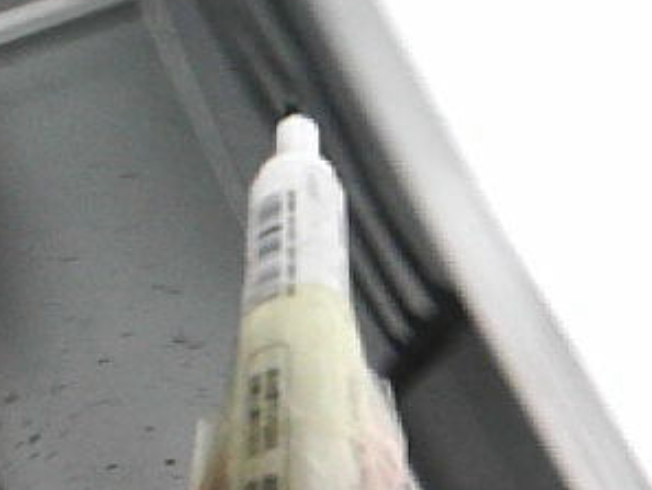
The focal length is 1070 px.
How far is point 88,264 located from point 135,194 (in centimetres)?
9.6

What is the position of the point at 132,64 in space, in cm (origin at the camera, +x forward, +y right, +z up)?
(124.7, -22.4, 20.8)

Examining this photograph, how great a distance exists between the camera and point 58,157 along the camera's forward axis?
47.36 inches

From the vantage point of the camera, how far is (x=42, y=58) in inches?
48.90

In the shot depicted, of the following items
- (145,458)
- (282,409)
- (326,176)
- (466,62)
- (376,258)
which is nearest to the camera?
(282,409)

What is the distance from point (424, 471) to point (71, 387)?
0.595 m

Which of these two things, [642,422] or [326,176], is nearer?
[326,176]

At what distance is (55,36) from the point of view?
1.233 meters

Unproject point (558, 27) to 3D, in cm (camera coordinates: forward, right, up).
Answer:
(28.7, 6.0, 5.6)

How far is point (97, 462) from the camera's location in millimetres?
1092

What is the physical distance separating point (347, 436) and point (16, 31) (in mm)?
1142

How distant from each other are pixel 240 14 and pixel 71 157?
2.332 ft

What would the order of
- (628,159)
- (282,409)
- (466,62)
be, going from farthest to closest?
1. (466,62)
2. (628,159)
3. (282,409)

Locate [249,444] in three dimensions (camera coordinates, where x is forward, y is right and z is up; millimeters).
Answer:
(117, -8, -22)

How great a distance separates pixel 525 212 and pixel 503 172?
1.3 cm

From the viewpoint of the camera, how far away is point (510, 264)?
300mm

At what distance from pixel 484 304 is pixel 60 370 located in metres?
0.889

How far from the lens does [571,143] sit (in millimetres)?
287

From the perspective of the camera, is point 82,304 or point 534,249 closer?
point 534,249

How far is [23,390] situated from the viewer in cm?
111.1

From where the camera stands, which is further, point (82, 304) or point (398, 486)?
point (82, 304)

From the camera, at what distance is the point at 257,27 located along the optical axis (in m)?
0.521

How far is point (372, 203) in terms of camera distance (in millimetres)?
474
